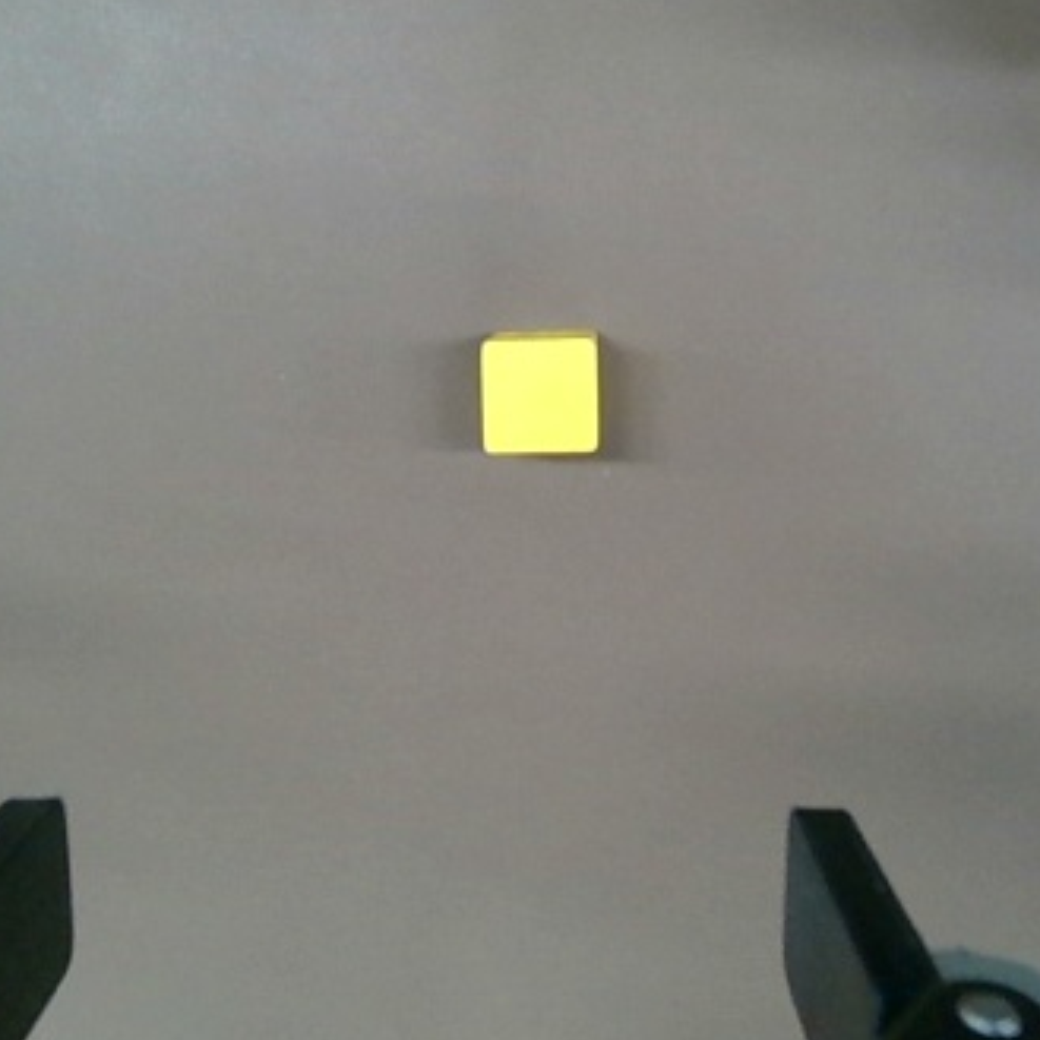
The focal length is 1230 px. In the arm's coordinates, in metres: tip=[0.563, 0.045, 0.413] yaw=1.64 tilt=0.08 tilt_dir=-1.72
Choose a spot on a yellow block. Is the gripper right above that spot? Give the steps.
Yellow block: pixel (535, 374)
Going straight down, the gripper lands at: (557, 446)
Offset right in the image ≈ -0.009 m
Offset up in the image ≈ 0.032 m
Image right, in the arm's axes = (cos(yaw), sin(yaw)) = (cos(1.64), sin(1.64)) = (-0.069, 0.998)
Image up, in the arm's axes = (-sin(yaw), cos(yaw)) = (-0.998, -0.069)
Move = offset right * image right + offset up * image up = -0.009 * (-0.069, 0.998) + 0.032 * (-0.998, -0.069) = (-0.031, -0.011) m
Target = tip + move = (0.563, 0.045) + (-0.031, -0.011) = (0.532, 0.034) m
Distance to move = sqrt((-0.031)^2 + (-0.011)^2) = 0.033 m
Lined up (within 0.02 m)? 0.033 >= 0.02, so no
